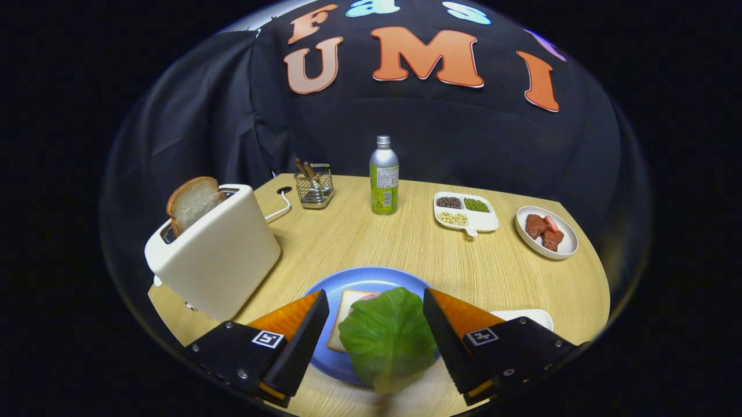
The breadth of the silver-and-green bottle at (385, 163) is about 6.1 cm.
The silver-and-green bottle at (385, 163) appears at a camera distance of 37.5 cm.
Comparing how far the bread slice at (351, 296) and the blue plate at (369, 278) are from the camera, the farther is the blue plate.
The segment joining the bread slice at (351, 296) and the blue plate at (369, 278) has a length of 4.8 cm.
